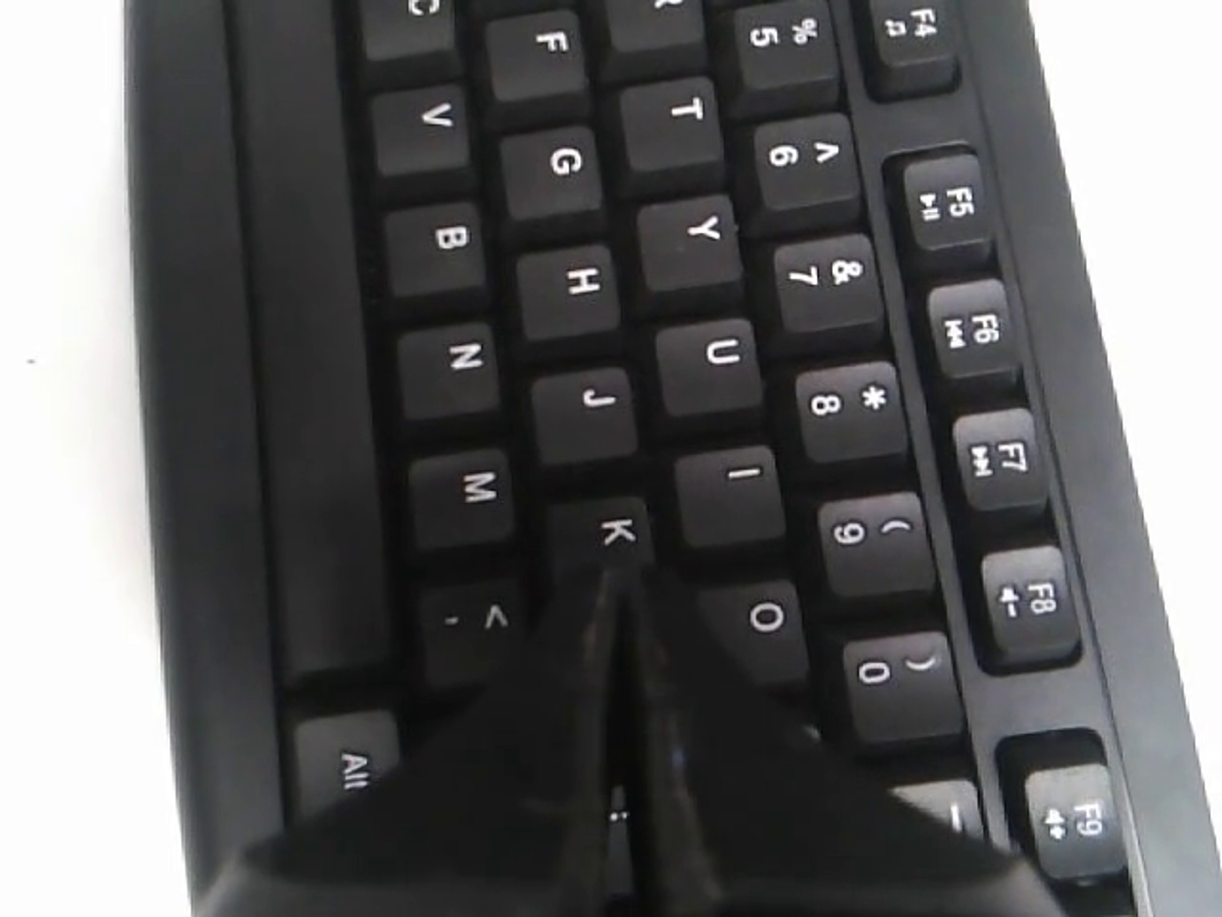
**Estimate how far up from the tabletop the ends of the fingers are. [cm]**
3.6

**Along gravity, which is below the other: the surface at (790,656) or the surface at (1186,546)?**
surface at (1186,546)

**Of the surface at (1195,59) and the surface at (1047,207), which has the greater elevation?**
surface at (1047,207)

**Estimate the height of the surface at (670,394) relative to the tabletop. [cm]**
2.3

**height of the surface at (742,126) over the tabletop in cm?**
2.1

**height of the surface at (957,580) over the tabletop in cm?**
2.2

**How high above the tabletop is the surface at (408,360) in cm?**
2.1

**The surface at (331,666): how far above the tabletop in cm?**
2.0

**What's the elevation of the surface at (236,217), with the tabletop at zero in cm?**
1.6

